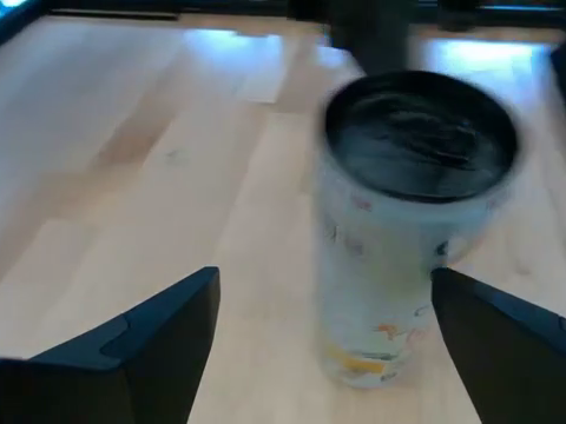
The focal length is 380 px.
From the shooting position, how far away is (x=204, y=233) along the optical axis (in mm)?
278

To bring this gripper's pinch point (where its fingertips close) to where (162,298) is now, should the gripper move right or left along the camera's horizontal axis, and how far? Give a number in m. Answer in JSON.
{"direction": "left", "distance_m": 0.038}

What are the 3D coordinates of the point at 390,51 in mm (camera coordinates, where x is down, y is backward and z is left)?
(-67, -158, -45)

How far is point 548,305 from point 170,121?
0.34 metres

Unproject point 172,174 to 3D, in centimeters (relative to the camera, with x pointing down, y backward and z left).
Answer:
(-3.1, -32.0, 9.2)

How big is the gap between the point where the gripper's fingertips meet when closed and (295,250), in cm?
15.4

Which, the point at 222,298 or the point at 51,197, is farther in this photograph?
the point at 51,197

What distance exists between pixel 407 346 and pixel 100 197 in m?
0.26

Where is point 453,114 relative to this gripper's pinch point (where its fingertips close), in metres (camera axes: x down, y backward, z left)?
(-0.049, -0.003, -0.039)

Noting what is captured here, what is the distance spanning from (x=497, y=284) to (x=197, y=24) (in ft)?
1.51

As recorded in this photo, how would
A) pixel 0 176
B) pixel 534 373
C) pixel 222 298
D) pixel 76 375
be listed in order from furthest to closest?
pixel 0 176
pixel 222 298
pixel 534 373
pixel 76 375

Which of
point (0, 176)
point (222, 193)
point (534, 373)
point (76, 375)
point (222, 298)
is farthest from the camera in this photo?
point (0, 176)

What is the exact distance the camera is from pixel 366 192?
0.10 meters

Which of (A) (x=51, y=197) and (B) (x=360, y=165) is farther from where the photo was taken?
(A) (x=51, y=197)

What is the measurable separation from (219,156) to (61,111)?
18.8cm

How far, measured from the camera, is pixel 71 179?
1.060 feet

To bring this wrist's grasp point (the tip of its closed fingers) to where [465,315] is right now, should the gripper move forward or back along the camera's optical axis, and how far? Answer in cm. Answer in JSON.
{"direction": "back", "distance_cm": 2.1}

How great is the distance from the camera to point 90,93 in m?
0.41

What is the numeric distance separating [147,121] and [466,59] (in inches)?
13.31

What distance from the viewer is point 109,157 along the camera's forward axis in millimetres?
339

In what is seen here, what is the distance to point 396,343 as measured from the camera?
0.487ft

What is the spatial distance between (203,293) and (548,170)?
1.028 ft

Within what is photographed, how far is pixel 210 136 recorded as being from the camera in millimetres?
349

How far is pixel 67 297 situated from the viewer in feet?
0.82

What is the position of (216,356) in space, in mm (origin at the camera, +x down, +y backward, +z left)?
(83, -220, 38)

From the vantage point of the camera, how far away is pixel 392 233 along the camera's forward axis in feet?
0.34
